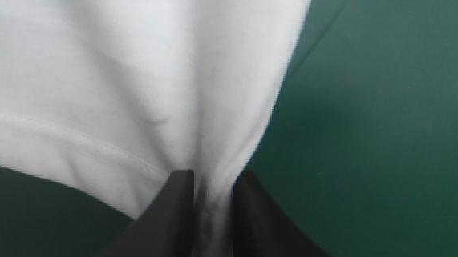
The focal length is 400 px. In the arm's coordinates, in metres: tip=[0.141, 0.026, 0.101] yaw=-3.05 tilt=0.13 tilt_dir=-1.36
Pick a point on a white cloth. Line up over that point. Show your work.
White cloth: at (123, 49)
Where the gripper would land: (212, 199)
Offset right in the picture ≈ -0.032 m
Offset up in the picture ≈ 0.043 m
Picture right, in the arm's axes = (cos(yaw), sin(yaw)) = (cos(-3.05), sin(-3.05)) = (-0.996, -0.091)
Picture up, in the arm's axes = (-sin(yaw), cos(yaw)) = (0.091, -0.996)
Move = offset right * picture right + offset up * picture up = -0.032 * (-0.996, -0.091) + 0.043 * (0.091, -0.996) = (0.036, -0.040) m
Target = tip + move = (0.141, 0.026) + (0.036, -0.040) = (0.177, -0.014) m
Distance to move = sqrt(0.036^2 + (-0.040)^2) = 0.054 m
Lined up to begin with (within 0.02 m)? 0.054 >= 0.02, so no
